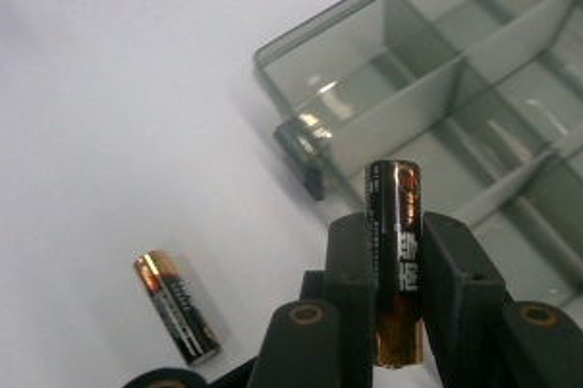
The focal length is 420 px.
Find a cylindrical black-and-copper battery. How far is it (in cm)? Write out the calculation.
Pixel: (194, 338)
Edges: (146, 253), (206, 359)
Span in pixels = sqrt((206 - 146)^2 + (359 - 253)^2) = 122 px
True span ≈ 5.0 cm
Distance = focal length * true span / span in pixels = 420 * 5.0 / 122 = 17.2 cm
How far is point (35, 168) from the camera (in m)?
0.201
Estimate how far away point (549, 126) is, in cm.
18.9
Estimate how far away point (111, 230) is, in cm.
18.9
